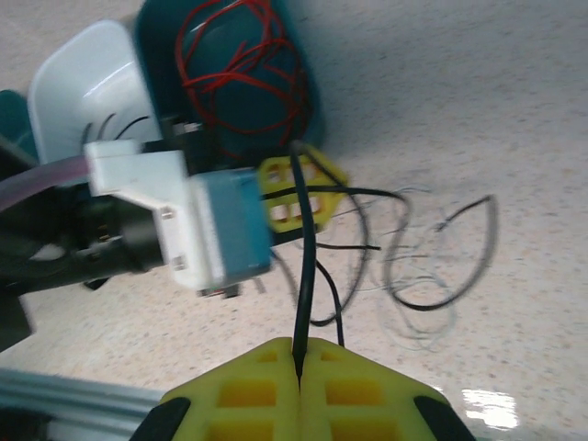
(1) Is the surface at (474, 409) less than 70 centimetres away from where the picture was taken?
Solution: yep
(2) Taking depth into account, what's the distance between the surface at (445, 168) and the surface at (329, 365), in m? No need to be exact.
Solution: around 0.30 metres
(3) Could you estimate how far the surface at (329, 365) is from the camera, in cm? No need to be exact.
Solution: around 8 centimetres
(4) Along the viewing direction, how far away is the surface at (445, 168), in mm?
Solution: around 332 millimetres
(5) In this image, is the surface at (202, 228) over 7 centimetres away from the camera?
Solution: yep
